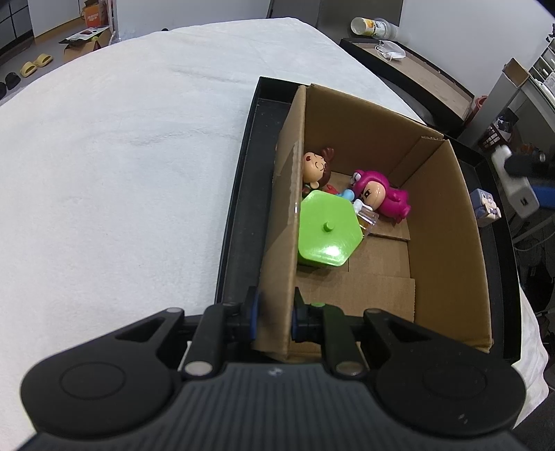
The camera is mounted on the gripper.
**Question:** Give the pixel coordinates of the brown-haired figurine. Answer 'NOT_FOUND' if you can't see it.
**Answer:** (317, 167)

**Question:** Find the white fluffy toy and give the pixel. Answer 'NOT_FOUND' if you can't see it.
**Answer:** NOT_FOUND

